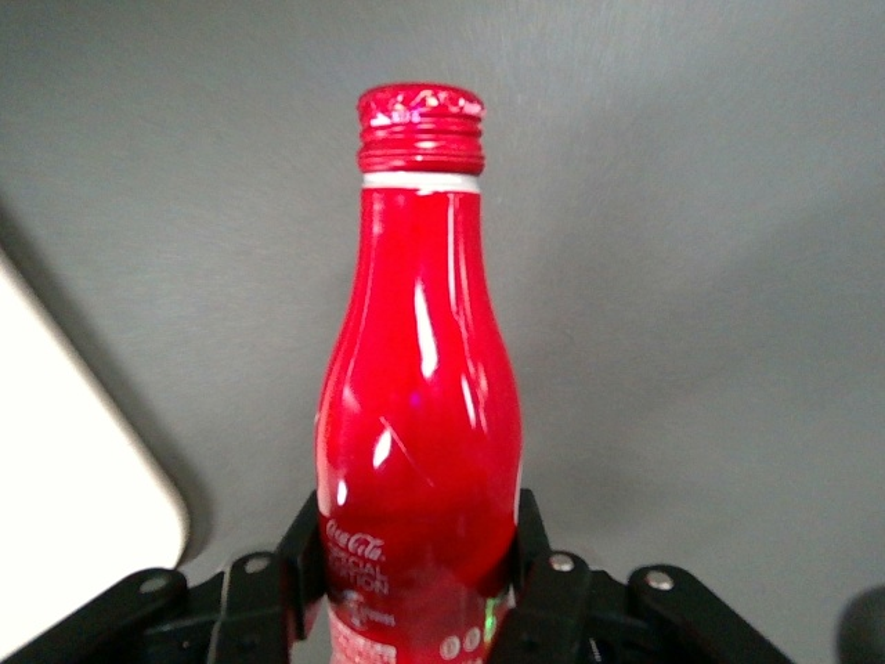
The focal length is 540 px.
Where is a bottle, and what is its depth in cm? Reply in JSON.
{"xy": [419, 436], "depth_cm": 10.5}
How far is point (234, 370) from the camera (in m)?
0.24
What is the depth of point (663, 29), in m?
0.21
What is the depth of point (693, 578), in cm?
9.9
